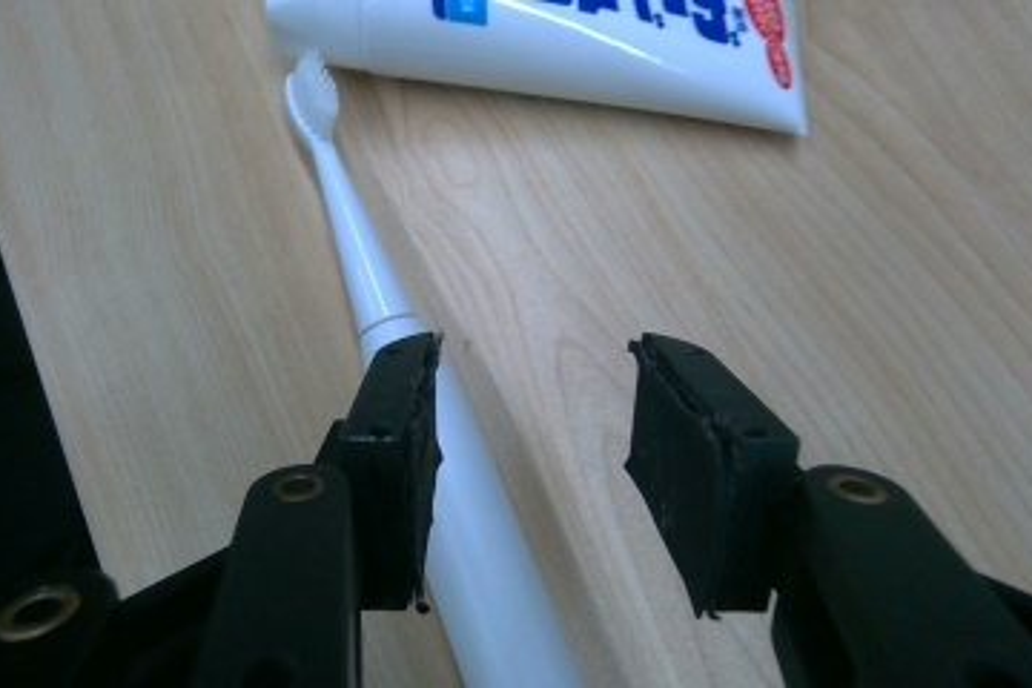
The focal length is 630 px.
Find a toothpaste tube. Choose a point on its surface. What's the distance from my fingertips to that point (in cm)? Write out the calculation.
Where the fingertips would meet: pixel (532, 380), depth: about 11.2 cm
Toothpaste tube: pixel (698, 58), depth: about 16.9 cm
Ahead = object depth - fingertip depth = 16.9 - 11.2 = 5.7 cm
Right of the fingertips: about 5.0 cm
Down from the fingertips: about -8.4 cm
Distance = sqrt(ahead^2 + right^2 + down^2) = sqrt(5.7^2 + 5.0^2 + (-8.4)^2) = 11.3 cm
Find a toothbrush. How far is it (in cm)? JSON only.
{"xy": [491, 594], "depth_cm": 14.4}
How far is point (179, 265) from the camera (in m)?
0.18
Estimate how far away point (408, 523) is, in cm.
7.4
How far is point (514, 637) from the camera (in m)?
0.14
